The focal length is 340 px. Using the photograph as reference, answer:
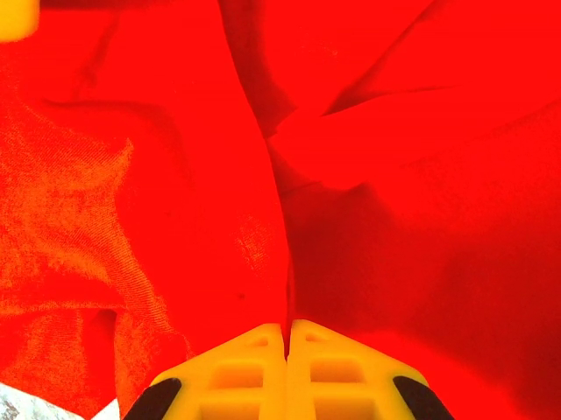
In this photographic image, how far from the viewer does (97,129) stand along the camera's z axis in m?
0.115

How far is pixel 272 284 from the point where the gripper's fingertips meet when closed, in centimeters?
1.9

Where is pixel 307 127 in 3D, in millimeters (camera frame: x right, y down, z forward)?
(8, -26, 107)

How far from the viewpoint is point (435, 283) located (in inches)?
4.40

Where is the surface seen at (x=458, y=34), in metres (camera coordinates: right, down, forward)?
(0.050, -0.050, 0.097)

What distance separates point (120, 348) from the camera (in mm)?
145

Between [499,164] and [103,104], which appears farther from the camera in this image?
[103,104]

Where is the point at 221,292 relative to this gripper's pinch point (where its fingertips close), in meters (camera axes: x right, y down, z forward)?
(-0.022, -0.007, 0.025)

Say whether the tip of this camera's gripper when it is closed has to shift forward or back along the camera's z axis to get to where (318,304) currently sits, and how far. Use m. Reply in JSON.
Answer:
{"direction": "forward", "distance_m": 0.026}

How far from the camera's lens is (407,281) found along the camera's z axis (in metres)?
0.113

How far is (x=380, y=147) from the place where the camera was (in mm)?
101

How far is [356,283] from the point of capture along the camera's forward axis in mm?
116

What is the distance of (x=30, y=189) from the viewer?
134 mm

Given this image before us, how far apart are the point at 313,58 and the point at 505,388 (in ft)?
0.403

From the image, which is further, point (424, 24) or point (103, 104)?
point (103, 104)

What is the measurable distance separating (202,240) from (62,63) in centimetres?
7.9

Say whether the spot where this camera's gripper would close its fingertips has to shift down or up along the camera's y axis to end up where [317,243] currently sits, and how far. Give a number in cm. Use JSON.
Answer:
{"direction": "up", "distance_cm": 2.4}

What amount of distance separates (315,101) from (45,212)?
0.112 meters

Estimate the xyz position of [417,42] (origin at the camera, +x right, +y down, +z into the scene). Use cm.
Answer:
(4.0, -5.0, 10.0)

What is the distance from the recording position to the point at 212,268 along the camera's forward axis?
0.386ft

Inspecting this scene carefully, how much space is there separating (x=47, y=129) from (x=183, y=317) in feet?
0.268

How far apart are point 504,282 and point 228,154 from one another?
97 mm

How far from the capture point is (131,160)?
0.113 metres
